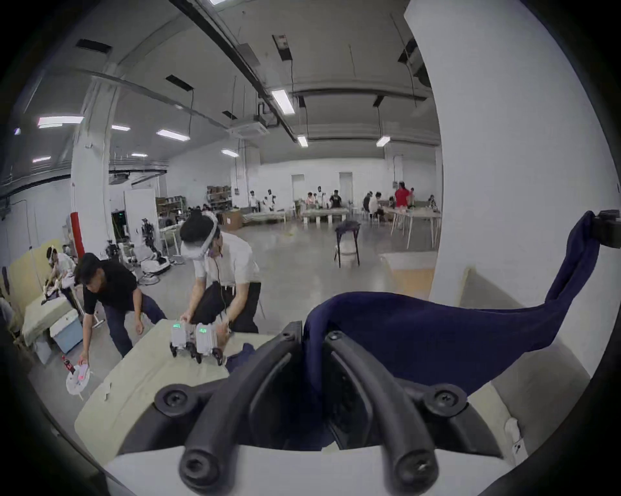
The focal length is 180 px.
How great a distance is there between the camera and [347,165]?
711.3 centimetres

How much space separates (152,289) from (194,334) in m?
2.683

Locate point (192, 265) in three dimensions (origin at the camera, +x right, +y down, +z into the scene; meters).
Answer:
(-2.479, 0.360, 3.347)

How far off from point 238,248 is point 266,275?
191.0cm

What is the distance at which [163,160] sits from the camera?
22.768 feet

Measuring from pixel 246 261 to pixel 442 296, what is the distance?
1.373m

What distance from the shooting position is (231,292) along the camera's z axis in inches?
46.32

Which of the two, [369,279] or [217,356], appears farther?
[369,279]

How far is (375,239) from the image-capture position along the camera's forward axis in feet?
15.180

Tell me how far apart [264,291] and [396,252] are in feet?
8.937

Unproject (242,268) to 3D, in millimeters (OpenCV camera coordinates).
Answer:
(-415, 119, 1070)

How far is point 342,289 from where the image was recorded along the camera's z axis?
2387 millimetres

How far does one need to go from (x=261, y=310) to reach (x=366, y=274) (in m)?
1.619

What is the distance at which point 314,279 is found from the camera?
8.910 feet

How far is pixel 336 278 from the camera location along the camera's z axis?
2714 millimetres

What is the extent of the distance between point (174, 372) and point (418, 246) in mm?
4559

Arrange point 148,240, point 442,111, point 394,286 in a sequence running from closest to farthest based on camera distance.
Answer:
point 442,111
point 394,286
point 148,240

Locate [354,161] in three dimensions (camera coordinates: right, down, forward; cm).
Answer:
(181.8, -369.1, 705.8)

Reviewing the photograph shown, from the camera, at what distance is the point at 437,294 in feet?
3.772

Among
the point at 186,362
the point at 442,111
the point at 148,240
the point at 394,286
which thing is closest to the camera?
the point at 186,362

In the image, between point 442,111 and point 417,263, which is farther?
point 417,263

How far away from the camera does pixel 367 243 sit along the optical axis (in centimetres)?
434.6

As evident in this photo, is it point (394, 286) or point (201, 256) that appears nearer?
point (201, 256)
